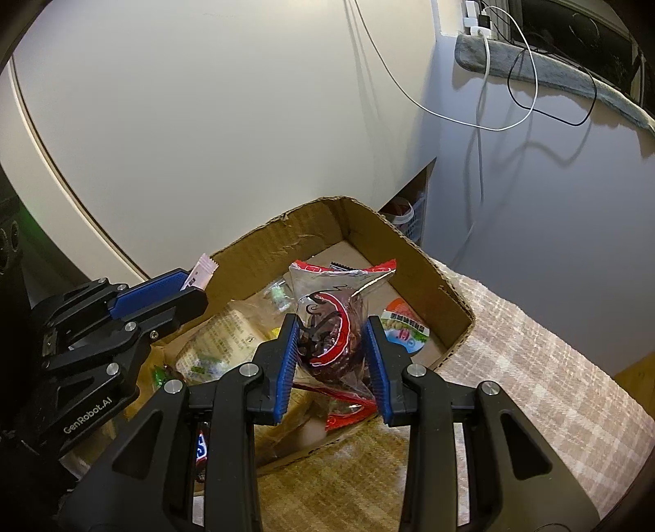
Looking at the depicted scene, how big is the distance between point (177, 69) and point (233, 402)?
23.7 centimetres

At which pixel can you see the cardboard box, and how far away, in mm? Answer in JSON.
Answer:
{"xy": [430, 273], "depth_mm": 164}

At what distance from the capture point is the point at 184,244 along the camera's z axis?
23.2 centimetres

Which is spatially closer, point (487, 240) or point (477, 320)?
point (477, 320)

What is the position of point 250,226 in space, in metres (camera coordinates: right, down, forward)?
(-0.093, -0.039, 0.288)

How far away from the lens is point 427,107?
1.424 ft

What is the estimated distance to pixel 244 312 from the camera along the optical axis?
0.197 m

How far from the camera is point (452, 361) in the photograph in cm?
17.4

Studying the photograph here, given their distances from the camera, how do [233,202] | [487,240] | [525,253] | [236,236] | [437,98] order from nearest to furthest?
[233,202] < [236,236] < [437,98] < [525,253] < [487,240]

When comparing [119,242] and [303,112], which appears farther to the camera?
[303,112]

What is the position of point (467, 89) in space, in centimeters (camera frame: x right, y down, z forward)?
(29.2, -35.9, 38.2)

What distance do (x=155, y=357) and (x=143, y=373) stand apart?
30 mm

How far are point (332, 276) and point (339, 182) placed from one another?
0.281 m

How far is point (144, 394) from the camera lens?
0.157 metres

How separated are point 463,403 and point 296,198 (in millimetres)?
298

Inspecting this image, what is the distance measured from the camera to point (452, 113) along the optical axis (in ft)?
1.491

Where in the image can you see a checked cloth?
[545, 376]

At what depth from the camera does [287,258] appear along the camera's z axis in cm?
24.7

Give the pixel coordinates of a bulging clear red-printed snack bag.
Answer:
(331, 323)

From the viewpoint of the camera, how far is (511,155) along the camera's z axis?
41.1 cm
